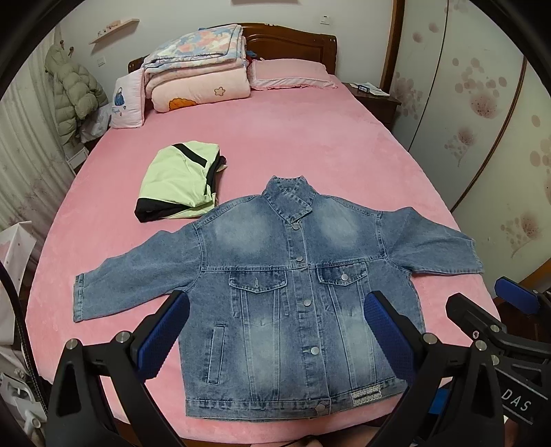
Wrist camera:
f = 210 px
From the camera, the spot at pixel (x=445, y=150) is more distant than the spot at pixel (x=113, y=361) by 101.4 cm.
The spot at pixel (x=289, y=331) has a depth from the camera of 39.5 cm.
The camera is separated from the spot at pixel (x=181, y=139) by 85.8 cm.
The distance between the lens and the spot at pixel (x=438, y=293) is 42.4 cm.
